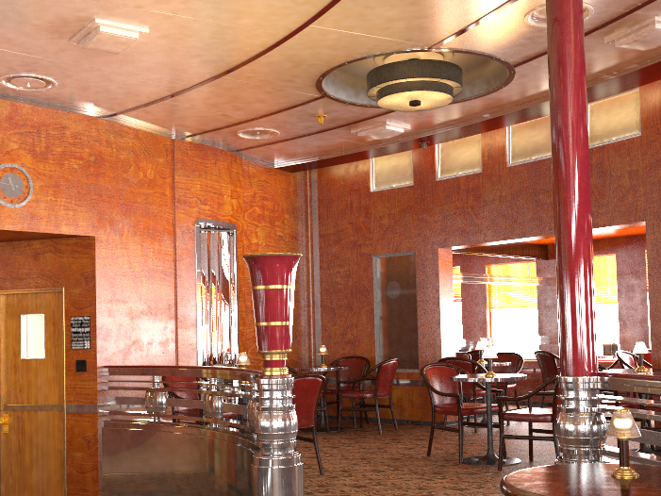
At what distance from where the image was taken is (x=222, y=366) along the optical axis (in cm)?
700

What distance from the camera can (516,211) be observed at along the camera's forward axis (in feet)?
29.3

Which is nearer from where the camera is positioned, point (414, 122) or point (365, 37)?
point (365, 37)

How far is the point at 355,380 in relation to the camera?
9038mm

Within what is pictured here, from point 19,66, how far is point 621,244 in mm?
7782

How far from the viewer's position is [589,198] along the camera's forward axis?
15.4 ft

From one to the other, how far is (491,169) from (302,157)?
89.9 inches

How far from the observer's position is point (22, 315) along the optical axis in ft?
25.8

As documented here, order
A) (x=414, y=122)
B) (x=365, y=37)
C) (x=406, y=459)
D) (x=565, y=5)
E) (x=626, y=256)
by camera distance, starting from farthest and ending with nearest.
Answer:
(x=626, y=256)
(x=414, y=122)
(x=406, y=459)
(x=365, y=37)
(x=565, y=5)

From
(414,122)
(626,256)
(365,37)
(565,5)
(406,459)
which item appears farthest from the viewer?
(626,256)

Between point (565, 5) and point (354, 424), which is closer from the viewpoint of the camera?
point (565, 5)

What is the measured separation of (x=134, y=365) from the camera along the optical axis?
24.4ft

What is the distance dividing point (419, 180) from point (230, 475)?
4.85 metres

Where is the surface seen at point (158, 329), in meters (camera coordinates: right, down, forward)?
(-1.71, 0.81, 8.28)

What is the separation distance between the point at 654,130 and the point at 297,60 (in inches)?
133

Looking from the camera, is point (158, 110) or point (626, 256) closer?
point (158, 110)

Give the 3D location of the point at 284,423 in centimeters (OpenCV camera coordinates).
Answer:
(-28, 108, 511)

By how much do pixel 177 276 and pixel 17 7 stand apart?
3.75 m

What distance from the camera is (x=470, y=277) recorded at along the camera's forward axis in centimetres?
1035

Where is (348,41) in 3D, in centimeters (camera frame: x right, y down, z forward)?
(13, -148, 609)

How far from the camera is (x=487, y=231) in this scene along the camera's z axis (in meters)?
9.20

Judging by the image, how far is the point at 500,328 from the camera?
10.8 metres

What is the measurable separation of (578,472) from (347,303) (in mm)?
7384
